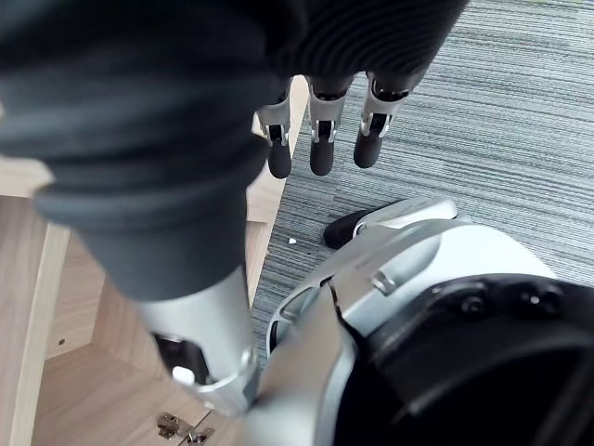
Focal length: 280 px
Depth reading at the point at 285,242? 0.642 m
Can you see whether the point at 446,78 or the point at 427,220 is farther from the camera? The point at 446,78
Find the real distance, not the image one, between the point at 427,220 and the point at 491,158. 0.547 m
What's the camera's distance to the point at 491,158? 0.522 m
